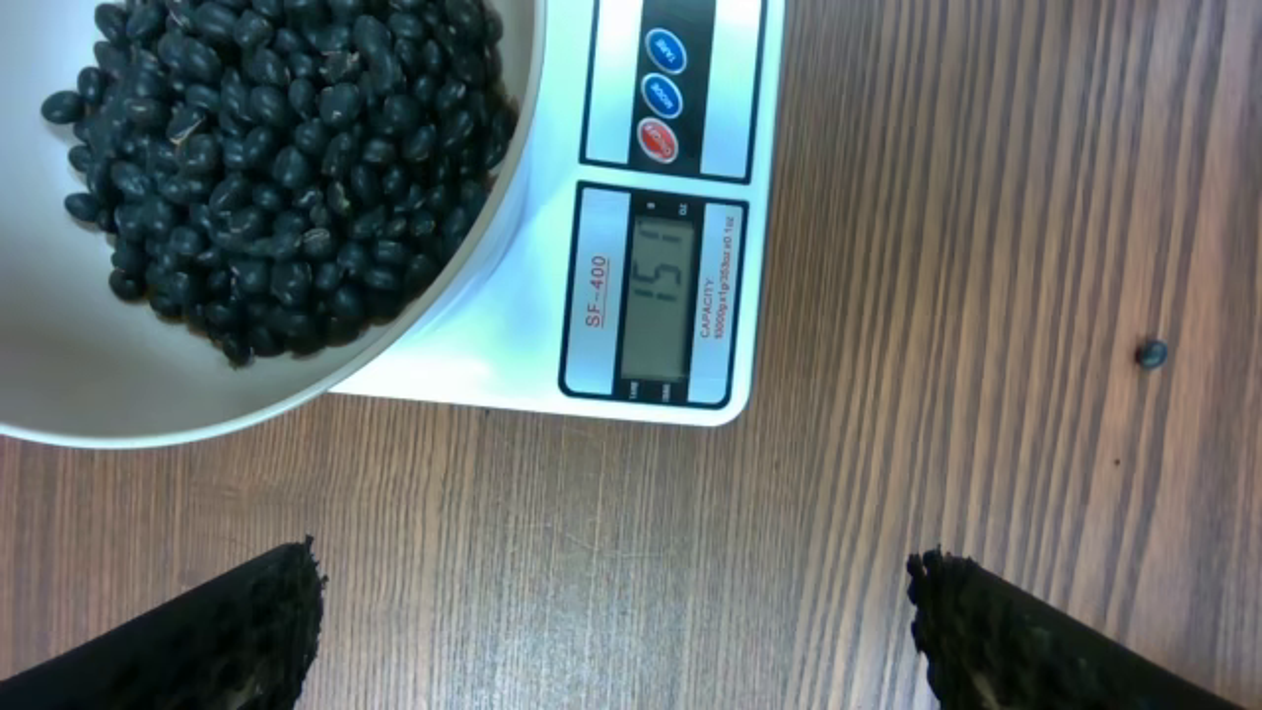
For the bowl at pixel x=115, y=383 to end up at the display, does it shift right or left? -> right
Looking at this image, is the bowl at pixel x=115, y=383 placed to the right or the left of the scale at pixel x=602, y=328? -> left
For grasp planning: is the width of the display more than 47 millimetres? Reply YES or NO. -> NO
